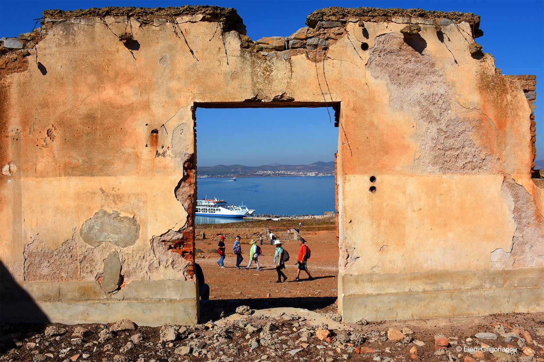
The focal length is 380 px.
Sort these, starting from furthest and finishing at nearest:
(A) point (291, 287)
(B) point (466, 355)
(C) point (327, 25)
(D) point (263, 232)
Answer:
(D) point (263, 232) → (A) point (291, 287) → (C) point (327, 25) → (B) point (466, 355)

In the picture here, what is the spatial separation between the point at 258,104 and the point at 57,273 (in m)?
3.91

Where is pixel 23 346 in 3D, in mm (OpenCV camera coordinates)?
(-3246, 2159, 5020)

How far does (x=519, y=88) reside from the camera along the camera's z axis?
6059mm

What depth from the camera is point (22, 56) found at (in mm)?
5641

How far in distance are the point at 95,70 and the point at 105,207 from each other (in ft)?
6.59

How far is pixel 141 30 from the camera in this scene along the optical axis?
18.5 ft

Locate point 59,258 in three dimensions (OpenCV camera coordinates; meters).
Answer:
(-3.14, 1.14, 5.68)

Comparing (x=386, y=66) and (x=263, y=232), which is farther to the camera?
(x=263, y=232)

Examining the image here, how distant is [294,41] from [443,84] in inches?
93.6

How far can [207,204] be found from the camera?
6081 cm

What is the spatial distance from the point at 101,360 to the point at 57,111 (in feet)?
11.6

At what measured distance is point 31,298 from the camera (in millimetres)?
5676

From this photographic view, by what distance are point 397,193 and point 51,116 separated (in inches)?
208

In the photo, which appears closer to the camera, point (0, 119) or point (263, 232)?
point (0, 119)

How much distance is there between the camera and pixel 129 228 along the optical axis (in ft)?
18.6

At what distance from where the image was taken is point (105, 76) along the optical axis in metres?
5.66

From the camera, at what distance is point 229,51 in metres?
5.70

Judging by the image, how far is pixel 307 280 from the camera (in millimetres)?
11055

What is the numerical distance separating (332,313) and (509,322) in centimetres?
260

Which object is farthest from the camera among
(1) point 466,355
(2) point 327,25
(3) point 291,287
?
(3) point 291,287

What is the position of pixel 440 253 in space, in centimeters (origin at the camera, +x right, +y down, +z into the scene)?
(260, 112, 593)

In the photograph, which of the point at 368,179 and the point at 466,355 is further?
the point at 368,179
